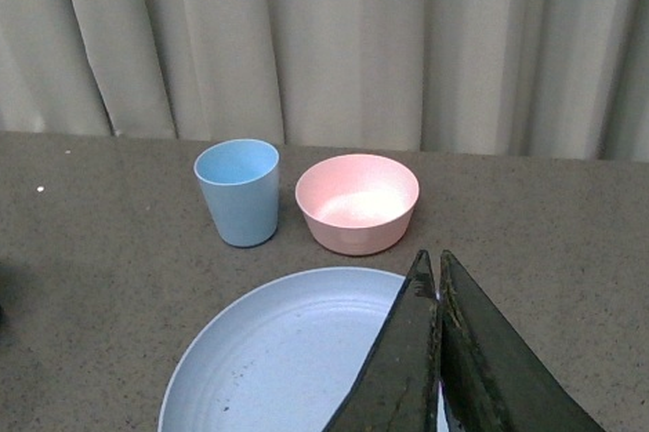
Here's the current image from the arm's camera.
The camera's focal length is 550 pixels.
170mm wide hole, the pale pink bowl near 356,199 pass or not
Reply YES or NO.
YES
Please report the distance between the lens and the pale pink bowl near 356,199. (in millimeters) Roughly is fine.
Maybe 581mm.
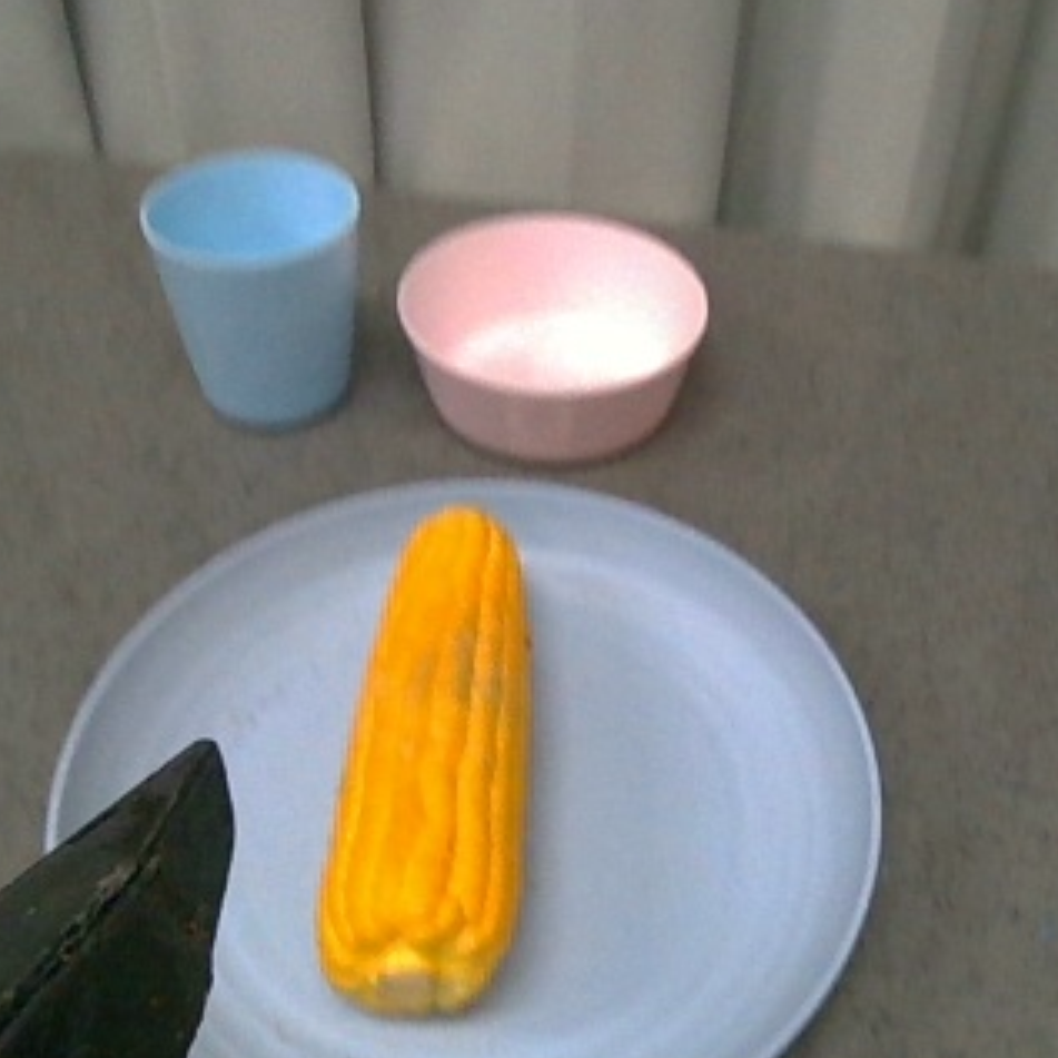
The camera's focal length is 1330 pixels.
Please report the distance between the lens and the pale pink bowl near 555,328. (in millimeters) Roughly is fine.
Maybe 562mm.
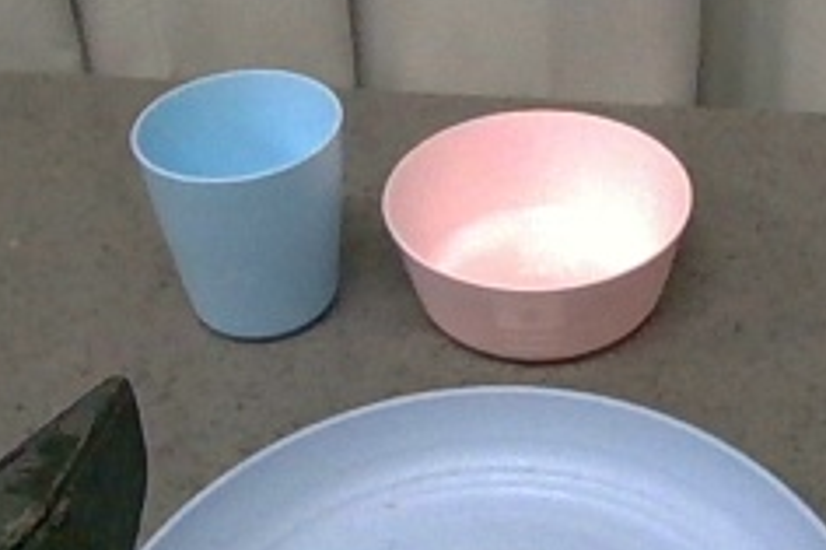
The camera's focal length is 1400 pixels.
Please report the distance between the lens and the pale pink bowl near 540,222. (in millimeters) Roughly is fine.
Maybe 588mm.
